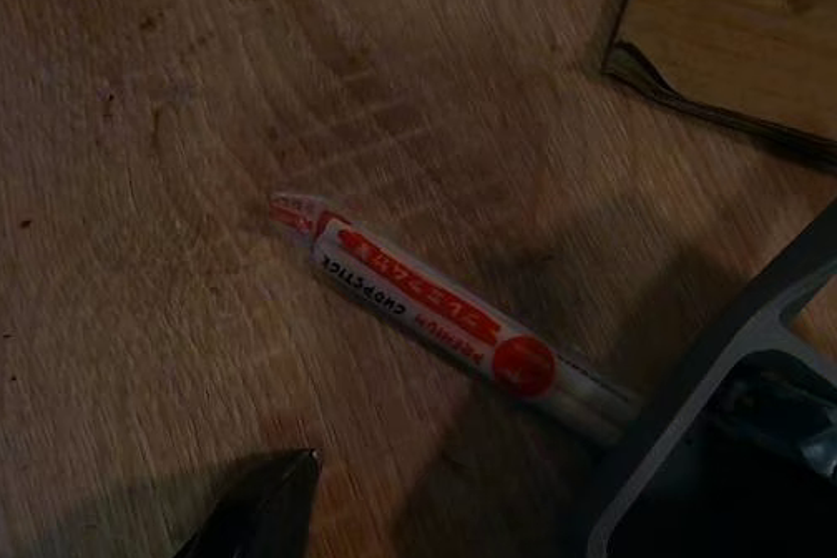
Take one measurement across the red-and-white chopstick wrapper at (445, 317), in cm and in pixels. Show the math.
True span: about 1.1 cm
Edges: (429, 345), (463, 290)
Span in pixels = sqrt((463 - 429)^2 + (345 - 290)^2) = 65 px
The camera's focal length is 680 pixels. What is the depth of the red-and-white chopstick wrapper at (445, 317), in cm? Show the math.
Distance from the camera = focal length * true span / span in pixels = 680 * 1.1 / 65 = 11.5 cm
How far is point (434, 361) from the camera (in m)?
0.123
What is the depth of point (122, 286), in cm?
12.2
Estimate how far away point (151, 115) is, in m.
0.133
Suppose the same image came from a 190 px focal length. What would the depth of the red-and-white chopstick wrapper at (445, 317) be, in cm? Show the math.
Distance from the camera = focal length * true span / span in pixels = 190 * 1.1 / 65 = 3.2 cm
